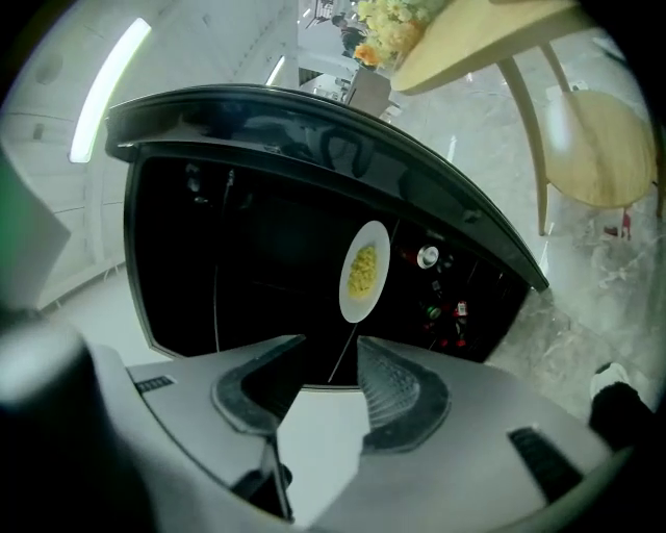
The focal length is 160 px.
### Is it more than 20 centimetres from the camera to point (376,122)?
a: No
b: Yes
a

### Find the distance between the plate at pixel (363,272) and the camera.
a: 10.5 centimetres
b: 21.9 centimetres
b

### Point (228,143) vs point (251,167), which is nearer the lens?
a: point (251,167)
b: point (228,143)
b

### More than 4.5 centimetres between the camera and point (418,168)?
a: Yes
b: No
a

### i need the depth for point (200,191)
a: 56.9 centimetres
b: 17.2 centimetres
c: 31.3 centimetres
b

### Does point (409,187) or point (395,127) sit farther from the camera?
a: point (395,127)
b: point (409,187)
b

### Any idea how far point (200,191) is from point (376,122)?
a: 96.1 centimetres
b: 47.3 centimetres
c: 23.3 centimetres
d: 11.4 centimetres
c

